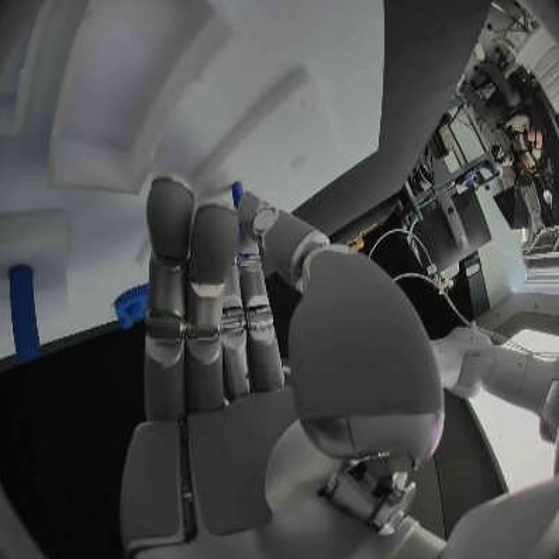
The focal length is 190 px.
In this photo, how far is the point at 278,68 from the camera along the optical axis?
0.067 metres

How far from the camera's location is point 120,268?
0.135m

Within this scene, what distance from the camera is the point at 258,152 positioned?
0.112 metres

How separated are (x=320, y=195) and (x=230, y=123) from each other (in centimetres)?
18.4

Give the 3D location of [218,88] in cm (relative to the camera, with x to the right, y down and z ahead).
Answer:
(-2.7, -6.7, 6.4)

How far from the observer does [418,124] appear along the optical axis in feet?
0.562

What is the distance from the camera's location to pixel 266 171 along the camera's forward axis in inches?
5.27

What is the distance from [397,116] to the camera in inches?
5.64

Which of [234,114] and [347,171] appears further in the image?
[347,171]

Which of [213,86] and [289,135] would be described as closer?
[213,86]

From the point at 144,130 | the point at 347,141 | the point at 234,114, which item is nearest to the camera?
the point at 144,130

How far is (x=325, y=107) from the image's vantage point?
10.2 cm

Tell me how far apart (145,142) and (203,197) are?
0.058m

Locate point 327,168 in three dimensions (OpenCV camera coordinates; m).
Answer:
(0.050, -0.093, 0.180)

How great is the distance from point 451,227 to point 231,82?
1.264 m

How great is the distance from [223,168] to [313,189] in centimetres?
13.1

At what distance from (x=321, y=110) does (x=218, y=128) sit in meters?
0.067

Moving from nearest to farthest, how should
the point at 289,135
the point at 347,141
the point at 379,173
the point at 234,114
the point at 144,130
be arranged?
the point at 144,130, the point at 234,114, the point at 289,135, the point at 347,141, the point at 379,173

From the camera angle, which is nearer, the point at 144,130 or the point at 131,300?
the point at 144,130

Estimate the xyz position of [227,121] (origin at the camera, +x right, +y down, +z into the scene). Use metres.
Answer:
(-0.027, -0.065, 0.082)

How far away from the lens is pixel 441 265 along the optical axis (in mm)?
968

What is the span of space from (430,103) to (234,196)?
0.228m

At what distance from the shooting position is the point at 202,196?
0.398 ft
